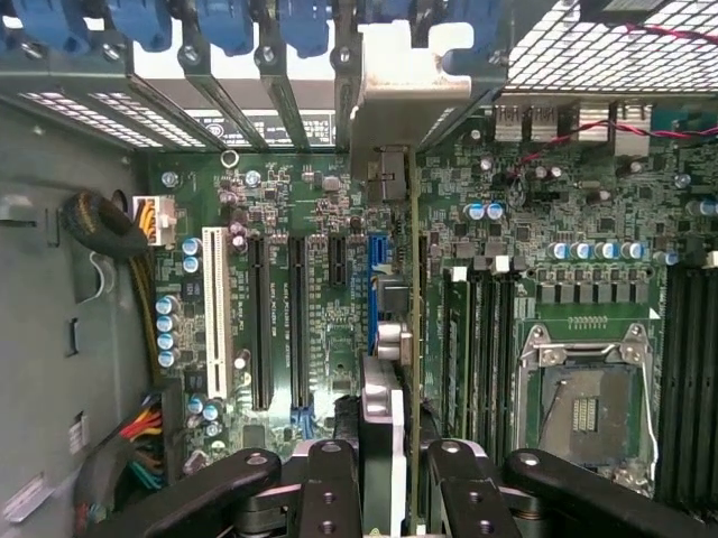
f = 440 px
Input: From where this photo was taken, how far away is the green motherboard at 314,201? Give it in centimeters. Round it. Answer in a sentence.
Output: From where the picture was taken, the green motherboard at 314,201 is about 23 centimeters away.
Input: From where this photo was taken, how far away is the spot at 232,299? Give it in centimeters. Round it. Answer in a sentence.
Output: From where the picture was taken, the spot at 232,299 is about 23 centimeters away.
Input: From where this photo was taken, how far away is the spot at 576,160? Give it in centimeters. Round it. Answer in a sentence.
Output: From where the picture was taken, the spot at 576,160 is about 23 centimeters away.
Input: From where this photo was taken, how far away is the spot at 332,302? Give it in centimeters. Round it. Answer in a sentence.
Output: From where the picture was taken, the spot at 332,302 is about 23 centimeters away.
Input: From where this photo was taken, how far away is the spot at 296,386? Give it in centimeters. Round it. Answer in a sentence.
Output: From where the picture was taken, the spot at 296,386 is about 23 centimeters away.
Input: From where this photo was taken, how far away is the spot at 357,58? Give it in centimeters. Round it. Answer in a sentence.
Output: From where the picture was taken, the spot at 357,58 is about 12 centimeters away.
